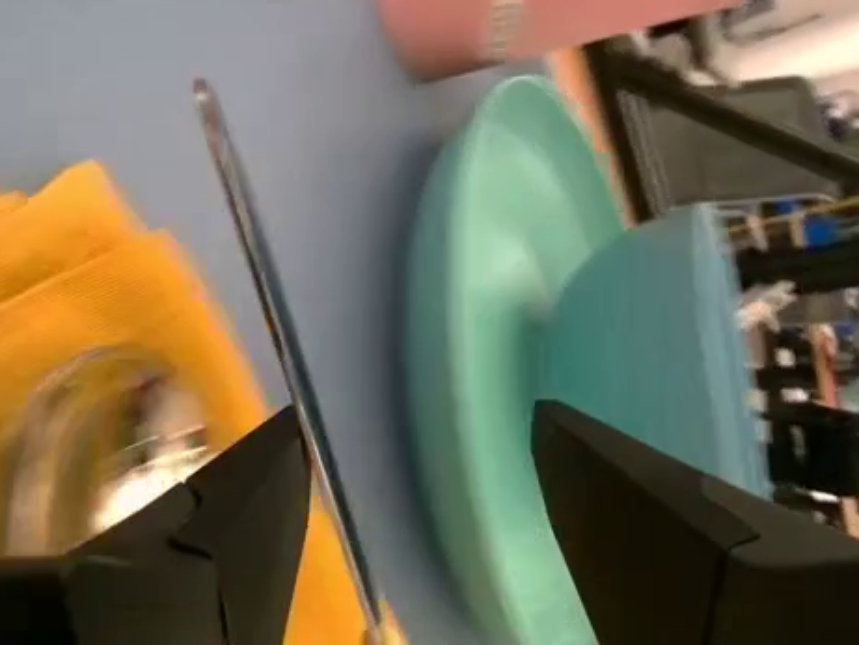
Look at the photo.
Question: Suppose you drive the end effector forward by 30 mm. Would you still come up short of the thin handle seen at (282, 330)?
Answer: yep

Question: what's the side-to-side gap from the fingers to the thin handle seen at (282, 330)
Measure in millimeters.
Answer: 31 mm left

